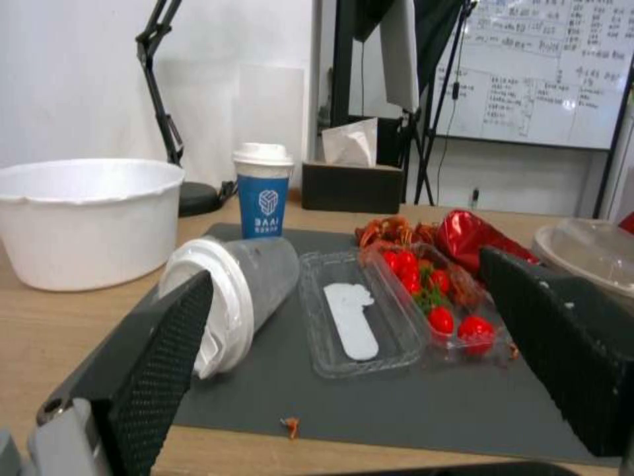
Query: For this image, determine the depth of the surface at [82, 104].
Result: 79.7 cm.
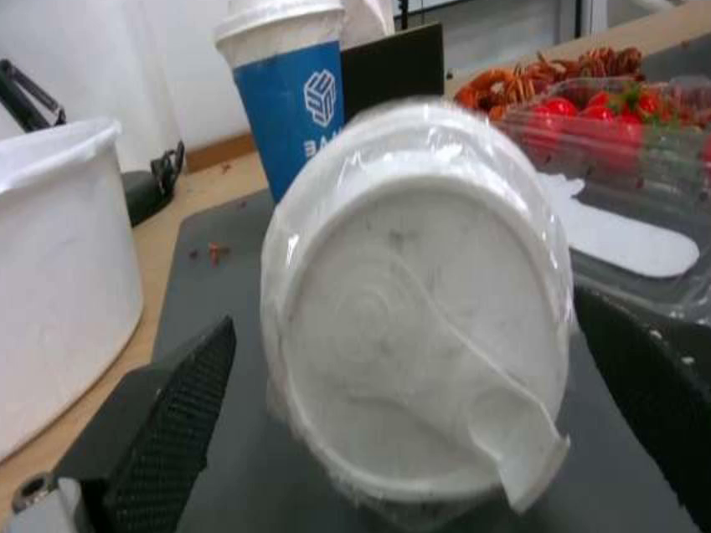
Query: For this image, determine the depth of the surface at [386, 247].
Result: 9.4 cm.
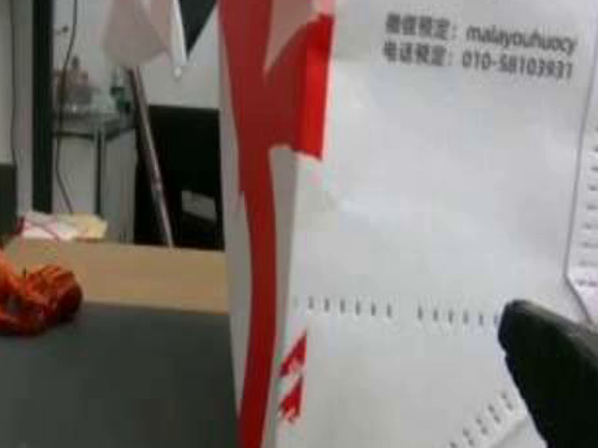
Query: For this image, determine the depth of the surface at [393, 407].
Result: 20.6 cm.
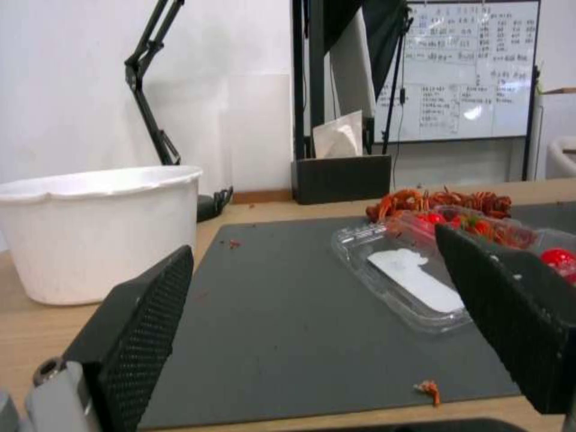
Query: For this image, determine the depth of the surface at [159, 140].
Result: 61.2 cm.
